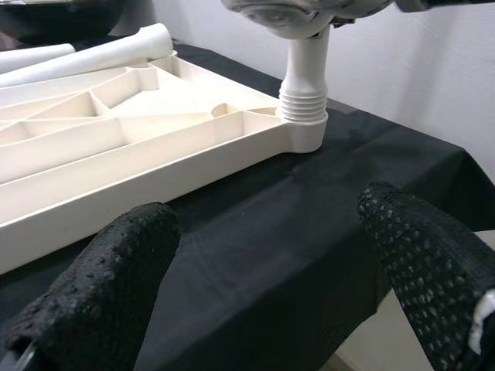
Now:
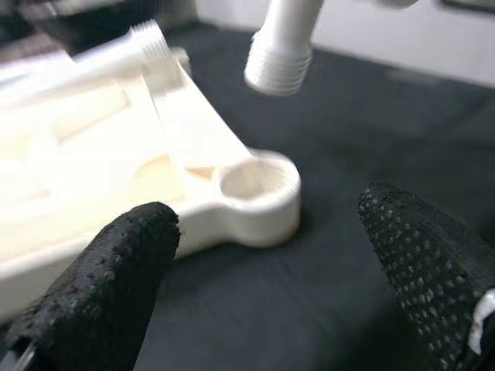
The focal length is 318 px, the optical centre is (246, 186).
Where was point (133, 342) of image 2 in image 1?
on the gripper
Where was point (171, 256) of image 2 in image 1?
on the gripper
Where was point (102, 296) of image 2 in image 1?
on the gripper
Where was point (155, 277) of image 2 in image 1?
on the gripper
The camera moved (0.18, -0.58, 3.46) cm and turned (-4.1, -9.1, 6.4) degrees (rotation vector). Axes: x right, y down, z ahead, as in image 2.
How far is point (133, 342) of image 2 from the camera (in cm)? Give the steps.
In image 1: it moves with the camera, so can't triangulate
Depth by eye ≈ 7.1 cm
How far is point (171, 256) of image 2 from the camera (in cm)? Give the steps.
In image 1: it moves with the camera, so can't triangulate
Depth by eye ≈ 9.6 cm
